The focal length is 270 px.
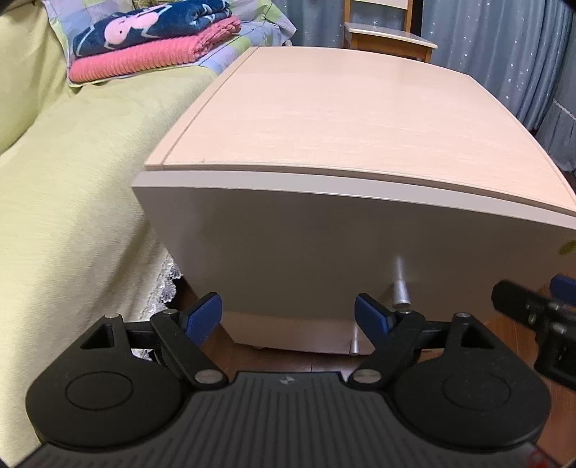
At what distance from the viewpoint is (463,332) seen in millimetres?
76

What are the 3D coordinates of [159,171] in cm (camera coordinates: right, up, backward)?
(-9.4, 4.7, -17.3)

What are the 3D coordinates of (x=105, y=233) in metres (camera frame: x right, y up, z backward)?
(-0.240, 0.005, -0.291)

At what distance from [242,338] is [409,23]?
1.395 m

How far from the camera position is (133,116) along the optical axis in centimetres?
36.0

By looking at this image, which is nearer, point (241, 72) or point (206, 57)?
point (241, 72)

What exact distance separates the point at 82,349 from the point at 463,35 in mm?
1725

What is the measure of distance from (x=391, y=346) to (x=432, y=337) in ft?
0.085

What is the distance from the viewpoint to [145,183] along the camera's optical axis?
163 mm

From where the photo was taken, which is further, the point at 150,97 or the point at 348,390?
the point at 150,97

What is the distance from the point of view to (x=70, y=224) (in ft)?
0.803

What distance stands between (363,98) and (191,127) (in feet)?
0.542

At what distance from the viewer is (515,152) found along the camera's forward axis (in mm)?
200

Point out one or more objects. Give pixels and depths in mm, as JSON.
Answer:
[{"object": "bed", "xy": [75, 172], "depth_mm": 277}, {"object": "nightstand", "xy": [345, 119], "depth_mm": 211}]

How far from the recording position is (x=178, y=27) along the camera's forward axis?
46.3cm

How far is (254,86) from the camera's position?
0.839 ft

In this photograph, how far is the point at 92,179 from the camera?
282 mm

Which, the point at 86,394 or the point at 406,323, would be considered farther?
the point at 406,323
